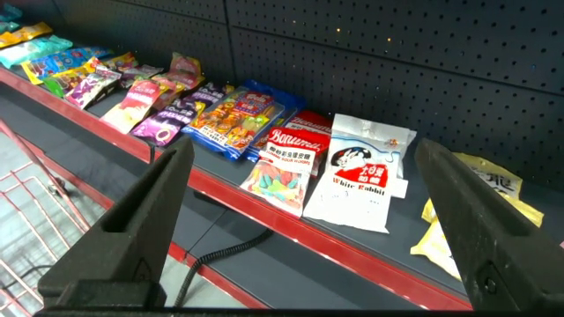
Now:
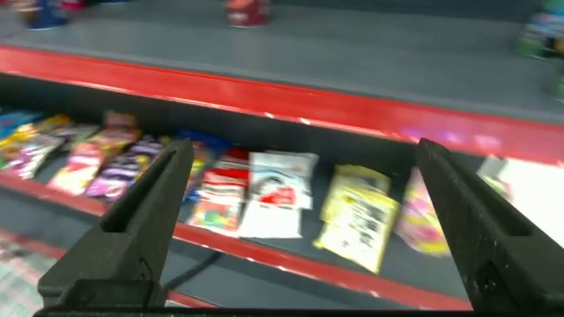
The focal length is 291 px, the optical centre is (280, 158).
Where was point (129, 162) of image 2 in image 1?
[186, 108]
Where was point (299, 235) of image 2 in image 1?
[385, 230]
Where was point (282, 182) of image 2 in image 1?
[371, 156]
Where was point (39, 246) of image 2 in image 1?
[89, 191]
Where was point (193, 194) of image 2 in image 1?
[251, 153]
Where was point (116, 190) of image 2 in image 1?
[164, 134]
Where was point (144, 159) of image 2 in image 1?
[202, 107]
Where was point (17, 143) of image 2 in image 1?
[82, 74]
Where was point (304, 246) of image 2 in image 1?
[393, 247]
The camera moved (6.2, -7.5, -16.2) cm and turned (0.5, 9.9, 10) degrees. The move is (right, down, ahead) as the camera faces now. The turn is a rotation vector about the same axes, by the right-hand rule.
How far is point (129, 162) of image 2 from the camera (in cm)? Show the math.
Match in image 1: (186, 108)
Lens distortion: small
Without the rotation = (186, 108) rotated by (-0.5, -9.9, -10) degrees = (119, 130)
Shift in y = 130 - 162 = -32 px
Pixels from centre = 130 - 158 = -28 px
Depth = (focal length × move down - pixels from centre × move ahead) / shift = (291 × (-7.5) - (-28) × (-16.2)) / (-32) = (-2182.5 - 453.6) / (-32) = -2636.1 / (-32) = 82.4 cm
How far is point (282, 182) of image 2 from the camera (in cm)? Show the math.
Match in image 1: (371, 156)
Lens distortion: small
Without the rotation = (371, 156) rotated by (-0.5, -9.9, -10) degrees = (317, 148)
Shift in x = 317 - 282 = 35 px
Pixels from centre = 317 - 280 = 37 px
Depth = (focal length × move right - pixels from centre × move ahead) / shift = (291 × 6.2 - 37 × (-16.2)) / 35 = (1804.2 - (-599.4)) / 35 = 2403.6 / 35 = 68.7 cm
